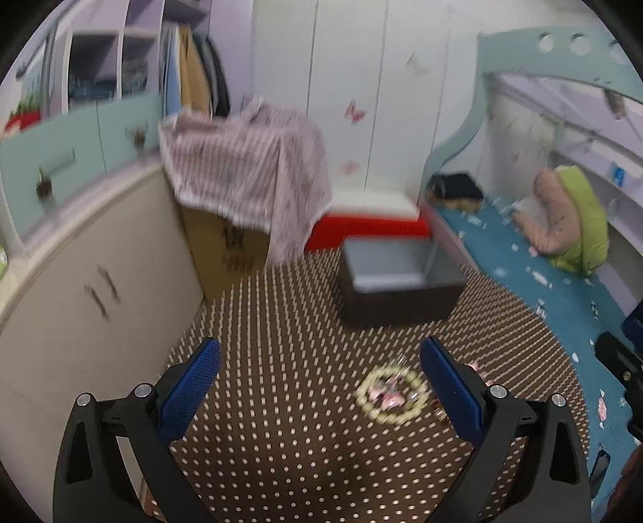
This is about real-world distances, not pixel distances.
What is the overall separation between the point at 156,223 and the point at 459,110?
1743mm

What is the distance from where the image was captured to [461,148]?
4.278ft

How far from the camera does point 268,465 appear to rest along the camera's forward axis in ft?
0.533

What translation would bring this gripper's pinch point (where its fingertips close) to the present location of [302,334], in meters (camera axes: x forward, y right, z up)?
(0.151, -0.023, -0.040)

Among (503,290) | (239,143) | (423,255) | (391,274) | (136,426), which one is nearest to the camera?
(136,426)

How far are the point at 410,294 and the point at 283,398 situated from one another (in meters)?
0.171

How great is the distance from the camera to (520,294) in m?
0.760

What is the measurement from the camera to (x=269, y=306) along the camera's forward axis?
313 millimetres

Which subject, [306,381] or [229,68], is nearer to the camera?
[306,381]

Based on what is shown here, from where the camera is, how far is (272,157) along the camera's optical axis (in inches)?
28.15

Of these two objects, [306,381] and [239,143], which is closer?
[306,381]

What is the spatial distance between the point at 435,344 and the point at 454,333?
0.229 meters

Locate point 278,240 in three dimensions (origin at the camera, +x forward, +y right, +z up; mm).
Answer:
(777, -140, 93)

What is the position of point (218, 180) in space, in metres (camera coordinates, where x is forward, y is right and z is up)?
(0.759, -0.355, 0.307)

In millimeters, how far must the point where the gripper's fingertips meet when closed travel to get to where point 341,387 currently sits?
131

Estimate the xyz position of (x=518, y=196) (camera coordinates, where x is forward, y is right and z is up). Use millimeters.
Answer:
(1464, 1563, 581)

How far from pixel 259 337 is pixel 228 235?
75.5 centimetres

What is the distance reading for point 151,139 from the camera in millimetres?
693

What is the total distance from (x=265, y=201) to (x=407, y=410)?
724 mm

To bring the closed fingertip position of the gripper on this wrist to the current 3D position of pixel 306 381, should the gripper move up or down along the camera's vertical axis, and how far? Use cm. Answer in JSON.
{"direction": "down", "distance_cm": 7.9}

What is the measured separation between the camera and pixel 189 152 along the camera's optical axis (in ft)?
2.306

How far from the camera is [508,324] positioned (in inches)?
11.50

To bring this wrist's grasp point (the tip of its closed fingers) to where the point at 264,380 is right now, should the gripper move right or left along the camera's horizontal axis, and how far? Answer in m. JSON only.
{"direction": "left", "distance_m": 0.060}

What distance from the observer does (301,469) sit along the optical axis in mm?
162

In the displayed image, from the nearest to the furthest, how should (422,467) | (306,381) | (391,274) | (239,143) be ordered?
1. (422,467)
2. (306,381)
3. (391,274)
4. (239,143)

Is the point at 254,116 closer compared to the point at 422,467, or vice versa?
the point at 422,467

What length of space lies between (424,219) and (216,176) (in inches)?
44.63
